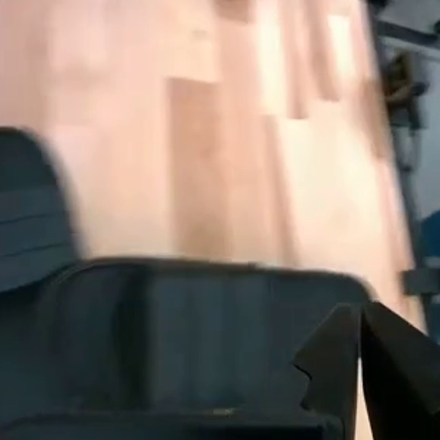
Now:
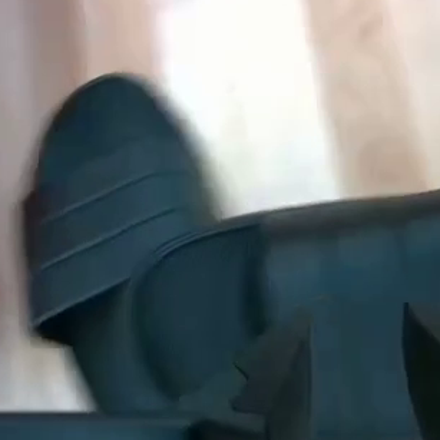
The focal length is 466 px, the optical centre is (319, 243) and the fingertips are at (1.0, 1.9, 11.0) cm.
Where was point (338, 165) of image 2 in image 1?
[174, 233]
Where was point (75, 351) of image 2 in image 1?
out of view
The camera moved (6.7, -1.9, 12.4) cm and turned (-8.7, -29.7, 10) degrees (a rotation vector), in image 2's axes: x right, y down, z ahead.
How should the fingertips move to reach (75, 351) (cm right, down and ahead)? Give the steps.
Same point in image 1: out of view, so can't triangulate
Depth by eye: about 21.8 cm
Right of the camera: about -11.6 cm
Down from the camera: about 5.1 cm
From the fingertips = (right, down, depth) - fingertips = (-11.6, 5.1, 21.8) - (1.0, 1.9, 11.0) = (-12.6, 3.2, 10.8) cm
Would closing now pinch that exact spot? no
